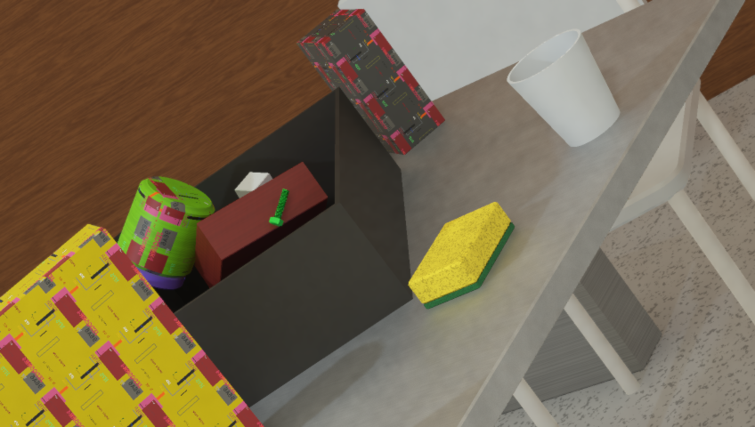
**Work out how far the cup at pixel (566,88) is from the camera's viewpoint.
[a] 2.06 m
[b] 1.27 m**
a

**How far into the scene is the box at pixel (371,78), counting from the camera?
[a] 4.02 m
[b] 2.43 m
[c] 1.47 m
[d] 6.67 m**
b

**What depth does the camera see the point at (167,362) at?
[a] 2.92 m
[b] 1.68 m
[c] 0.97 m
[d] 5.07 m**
b

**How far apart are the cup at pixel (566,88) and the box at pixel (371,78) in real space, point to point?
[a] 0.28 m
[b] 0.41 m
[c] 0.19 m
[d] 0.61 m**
b

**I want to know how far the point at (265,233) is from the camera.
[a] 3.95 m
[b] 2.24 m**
b

